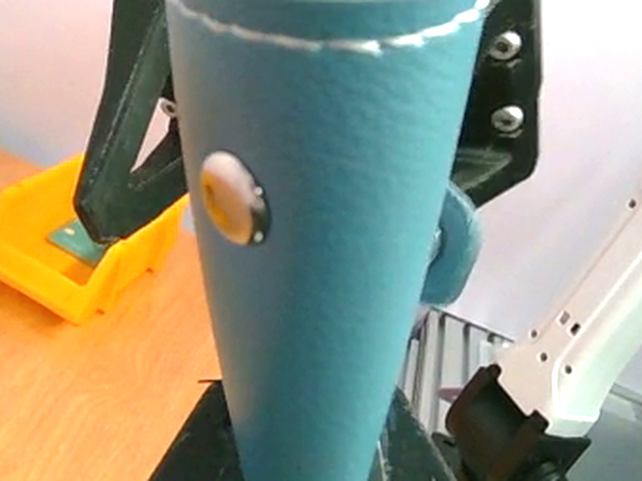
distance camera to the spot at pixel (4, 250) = 62 centimetres.
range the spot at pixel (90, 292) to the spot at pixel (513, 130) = 50 centimetres.
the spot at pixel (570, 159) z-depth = 78 centimetres.
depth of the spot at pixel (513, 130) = 18 centimetres.
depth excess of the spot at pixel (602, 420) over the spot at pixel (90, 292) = 20 centimetres.
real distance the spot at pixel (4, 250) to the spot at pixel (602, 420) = 62 centimetres.
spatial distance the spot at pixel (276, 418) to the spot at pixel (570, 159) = 77 centimetres.
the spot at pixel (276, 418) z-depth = 6 centimetres.
